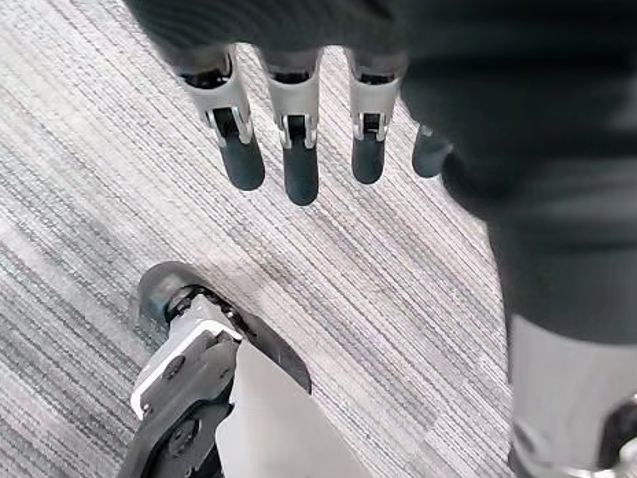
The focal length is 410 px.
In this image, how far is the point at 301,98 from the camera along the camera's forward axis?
127 mm

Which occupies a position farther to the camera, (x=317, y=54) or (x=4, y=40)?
(x=4, y=40)

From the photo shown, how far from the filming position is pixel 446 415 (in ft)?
1.65

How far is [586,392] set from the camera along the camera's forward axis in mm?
59

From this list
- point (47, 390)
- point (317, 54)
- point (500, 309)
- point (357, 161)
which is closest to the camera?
point (317, 54)

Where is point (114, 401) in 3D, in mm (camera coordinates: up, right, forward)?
(-168, -210, 435)

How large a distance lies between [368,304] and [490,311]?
0.17 meters

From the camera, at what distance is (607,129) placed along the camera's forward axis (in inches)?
1.73

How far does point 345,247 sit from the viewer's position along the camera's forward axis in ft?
1.66

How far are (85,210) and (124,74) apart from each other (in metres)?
0.16

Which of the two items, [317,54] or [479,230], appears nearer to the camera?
[317,54]

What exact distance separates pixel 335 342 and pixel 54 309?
0.30m

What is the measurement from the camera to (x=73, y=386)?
0.43 meters

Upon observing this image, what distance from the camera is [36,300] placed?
43.7 cm

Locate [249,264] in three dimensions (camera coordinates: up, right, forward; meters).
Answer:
(-0.029, -0.079, 0.480)

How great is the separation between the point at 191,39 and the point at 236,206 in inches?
16.21

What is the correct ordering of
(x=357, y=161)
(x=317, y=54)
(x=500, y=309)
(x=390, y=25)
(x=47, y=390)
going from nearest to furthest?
(x=390, y=25) < (x=317, y=54) < (x=357, y=161) < (x=47, y=390) < (x=500, y=309)

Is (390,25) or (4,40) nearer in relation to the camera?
(390,25)

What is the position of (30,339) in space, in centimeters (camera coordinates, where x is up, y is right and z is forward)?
(-10.2, -28.9, 43.1)

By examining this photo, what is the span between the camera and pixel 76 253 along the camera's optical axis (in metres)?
0.45

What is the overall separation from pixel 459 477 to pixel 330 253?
1.044ft

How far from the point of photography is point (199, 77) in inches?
4.33

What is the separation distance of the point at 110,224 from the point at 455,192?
0.46m
